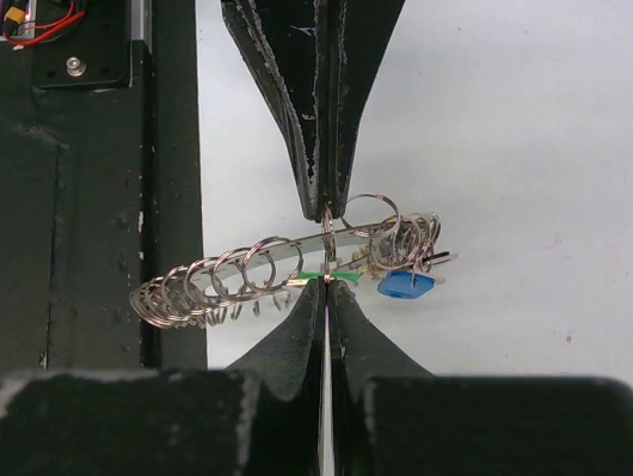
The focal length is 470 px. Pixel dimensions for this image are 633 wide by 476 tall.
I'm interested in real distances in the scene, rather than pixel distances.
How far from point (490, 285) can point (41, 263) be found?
313mm

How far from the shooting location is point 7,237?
1.086 ft

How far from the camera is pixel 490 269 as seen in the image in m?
0.328

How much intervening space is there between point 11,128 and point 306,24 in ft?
1.089

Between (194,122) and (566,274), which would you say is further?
(194,122)

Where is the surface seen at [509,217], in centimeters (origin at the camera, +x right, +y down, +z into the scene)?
(14.2, -1.5, 33.9)

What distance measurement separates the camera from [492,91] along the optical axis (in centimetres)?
36.6

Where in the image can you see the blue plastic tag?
(404, 286)

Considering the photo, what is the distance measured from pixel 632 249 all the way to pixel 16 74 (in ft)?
1.589

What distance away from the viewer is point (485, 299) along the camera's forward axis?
1.060 ft

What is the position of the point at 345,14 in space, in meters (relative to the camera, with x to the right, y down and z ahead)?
(0.007, -0.053, 0.109)

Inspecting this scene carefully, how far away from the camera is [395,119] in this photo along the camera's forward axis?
35.9 centimetres

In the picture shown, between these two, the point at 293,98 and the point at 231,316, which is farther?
the point at 231,316

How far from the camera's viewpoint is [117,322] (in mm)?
317

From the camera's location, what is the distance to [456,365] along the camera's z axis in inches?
12.27

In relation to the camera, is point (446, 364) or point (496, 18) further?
point (496, 18)

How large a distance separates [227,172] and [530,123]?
238 millimetres

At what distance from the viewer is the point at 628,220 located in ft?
1.110
